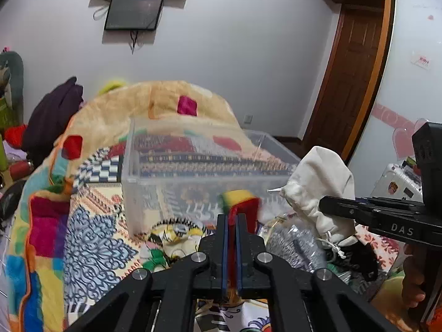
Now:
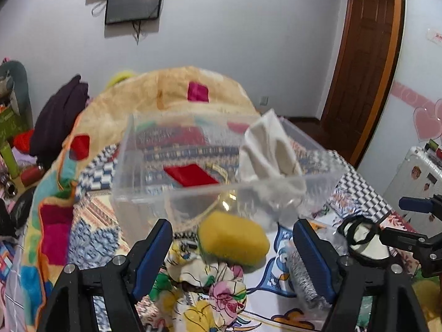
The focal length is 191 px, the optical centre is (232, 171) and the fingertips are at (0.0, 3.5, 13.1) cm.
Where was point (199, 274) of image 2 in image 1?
[189, 251]
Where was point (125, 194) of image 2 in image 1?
[134, 177]
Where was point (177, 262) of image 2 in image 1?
[172, 240]
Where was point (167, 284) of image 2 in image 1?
[161, 260]
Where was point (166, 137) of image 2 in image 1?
[158, 143]
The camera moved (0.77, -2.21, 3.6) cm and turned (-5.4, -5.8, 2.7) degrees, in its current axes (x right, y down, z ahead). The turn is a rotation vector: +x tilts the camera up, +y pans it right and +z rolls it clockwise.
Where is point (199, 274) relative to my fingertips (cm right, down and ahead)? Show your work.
In image 1: (189, 251)
Lens distortion: too large to triangulate
Depth ~ 13.6 cm
Right of the camera ~ -2.7 cm
Down from the camera ~ 8.2 cm
Offset = (right, down, depth) - fingertips = (-2.7, 8.2, 13.6) - (0.0, 3.5, 13.1) = (-2.7, 4.7, 0.5) cm
Would closing now pinch that exact spot? no
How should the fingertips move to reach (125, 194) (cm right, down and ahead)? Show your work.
In image 1: (134, 177)
Lens distortion: noticeable, but triangulation still works here
With the camera's turn undone = (134, 177) rotated by (5.4, 5.8, -2.7) degrees = (157, 163)
Disparity in x = 157 - 125 = 32 px
Pixels from centre = 157 - 232 = -75 px
Depth = (focal length * move right - pixels from centre * move ahead) / disparity = (191 * 0.77 - (-75) * 3.6) / 32 = (147.07 - (-270)) / 32 = 417.07 / 32 = 13.0 cm
Right of the camera ~ -8.3 cm
Down from the camera ~ 1.8 cm
Offset = (right, down, depth) - fingertips = (-8.3, 1.8, 13.0) - (0.0, 3.5, 13.1) = (-8.3, -1.7, -0.1) cm
Would closing now pinch that exact spot? no
